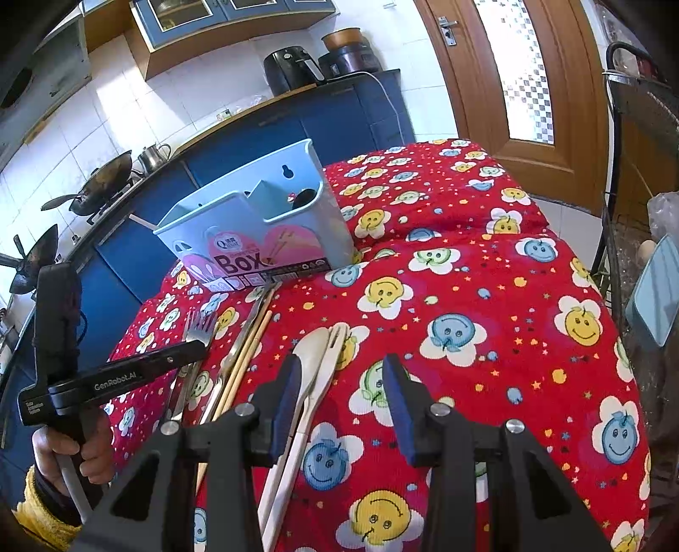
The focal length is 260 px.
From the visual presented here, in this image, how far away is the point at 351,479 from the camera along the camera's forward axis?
10.6 cm

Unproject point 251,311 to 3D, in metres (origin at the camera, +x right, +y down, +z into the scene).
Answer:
(-0.084, 0.015, 0.236)

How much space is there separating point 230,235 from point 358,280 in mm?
120

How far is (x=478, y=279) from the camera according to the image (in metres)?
0.164

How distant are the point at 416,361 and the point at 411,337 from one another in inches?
0.68

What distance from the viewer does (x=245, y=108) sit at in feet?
2.985

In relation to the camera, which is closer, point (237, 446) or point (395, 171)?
point (237, 446)

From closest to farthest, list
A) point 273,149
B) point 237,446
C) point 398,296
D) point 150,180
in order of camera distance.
1. point 237,446
2. point 398,296
3. point 150,180
4. point 273,149

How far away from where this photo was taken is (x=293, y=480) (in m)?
0.113

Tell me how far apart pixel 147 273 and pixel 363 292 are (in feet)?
2.559

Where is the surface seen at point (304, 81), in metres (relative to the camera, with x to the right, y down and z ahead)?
(-0.174, -1.021, 0.928)

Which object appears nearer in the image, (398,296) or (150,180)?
(398,296)

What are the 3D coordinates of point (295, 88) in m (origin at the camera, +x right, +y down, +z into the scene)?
(-0.214, -0.980, 0.933)

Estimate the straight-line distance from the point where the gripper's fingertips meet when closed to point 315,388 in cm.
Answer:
3.2

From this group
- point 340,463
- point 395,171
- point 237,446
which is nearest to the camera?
point 237,446

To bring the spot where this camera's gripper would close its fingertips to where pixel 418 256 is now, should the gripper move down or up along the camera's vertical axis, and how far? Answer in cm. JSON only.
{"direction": "up", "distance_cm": 6.7}

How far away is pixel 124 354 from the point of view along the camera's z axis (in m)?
0.286

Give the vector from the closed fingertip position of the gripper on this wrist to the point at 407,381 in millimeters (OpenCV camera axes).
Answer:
(25, -2, -32)

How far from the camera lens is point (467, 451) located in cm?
5.7

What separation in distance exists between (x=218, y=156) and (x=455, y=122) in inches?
47.85

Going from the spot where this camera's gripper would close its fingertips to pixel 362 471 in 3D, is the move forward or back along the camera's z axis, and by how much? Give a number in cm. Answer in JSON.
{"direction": "back", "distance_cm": 2.2}

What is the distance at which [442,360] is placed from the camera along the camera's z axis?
135 millimetres

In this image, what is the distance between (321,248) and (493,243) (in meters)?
0.146

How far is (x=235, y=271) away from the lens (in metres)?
0.252

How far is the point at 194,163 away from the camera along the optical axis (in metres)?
0.652

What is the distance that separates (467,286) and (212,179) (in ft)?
2.741
